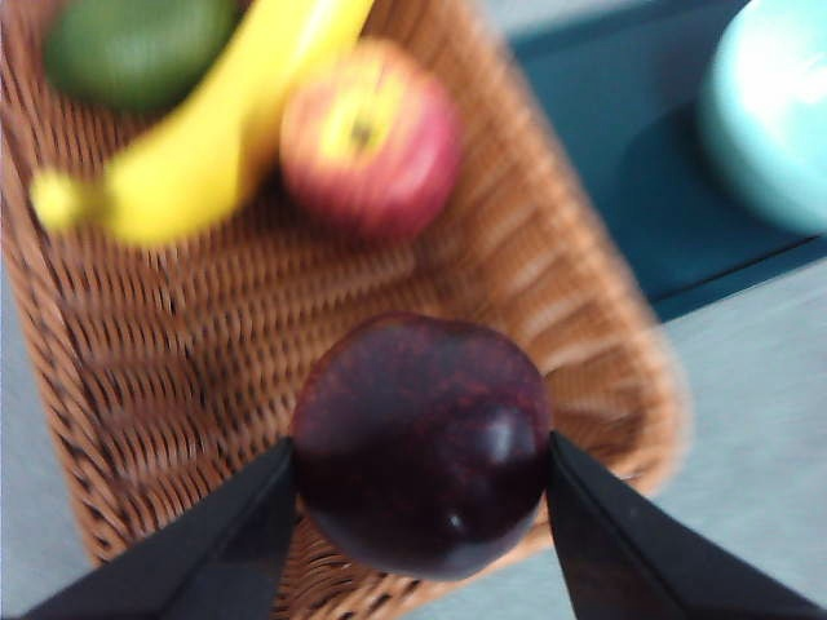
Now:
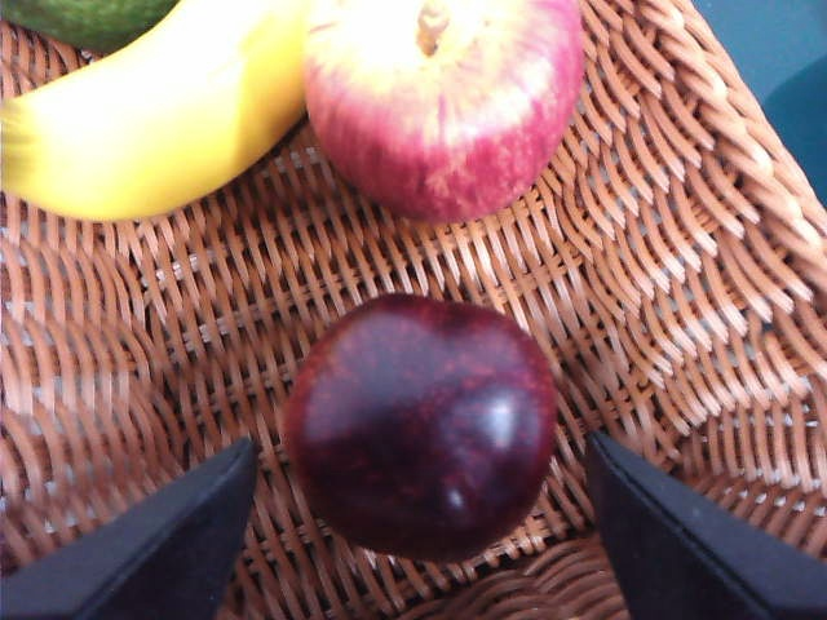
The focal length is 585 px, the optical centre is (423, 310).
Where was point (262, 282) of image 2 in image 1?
[252, 279]
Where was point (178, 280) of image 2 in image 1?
[193, 279]
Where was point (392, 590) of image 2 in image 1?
hidden
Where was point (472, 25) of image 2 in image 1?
[390, 127]
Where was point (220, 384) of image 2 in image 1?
[223, 350]
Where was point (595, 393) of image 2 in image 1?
hidden
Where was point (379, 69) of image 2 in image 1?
[332, 153]
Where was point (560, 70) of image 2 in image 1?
[444, 157]
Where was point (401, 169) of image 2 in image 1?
[346, 214]
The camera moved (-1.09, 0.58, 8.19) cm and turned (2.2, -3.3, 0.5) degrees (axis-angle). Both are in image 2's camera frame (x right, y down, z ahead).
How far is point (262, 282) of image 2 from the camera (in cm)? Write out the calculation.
In image 1: (252, 279)
Lens distortion: small
Without the rotation = (252, 279) rotated by (-2.2, 3.3, -0.5) degrees = (288, 303)
Shift in x = 288 - 262 = 26 px
Pixels from centre = 288 - 423 = -135 px
Depth = (focal length × move right - pixels from centre × move ahead) / shift = (585 × (-1.09) - (-135) × 8.19) / 26 = (-637.65 - (-1105.65)) / 26 = 468 / 26 = 18.0 cm
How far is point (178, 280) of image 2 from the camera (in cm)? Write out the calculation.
In image 1: (193, 279)
Lens distortion: small
Without the rotation = (193, 279) rotated by (-2.2, 3.3, -0.5) degrees = (231, 304)
Shift in x = 231 - 178 = 53 px
Pixels from centre = 231 - 423 = -192 px
Depth = (focal length × move right - pixels from centre × move ahead) / shift = (585 × (-1.09) - (-192) × 8.19) / 53 = (-637.65 - (-1572.48)) / 53 = 934.83 / 53 = 17.6 cm
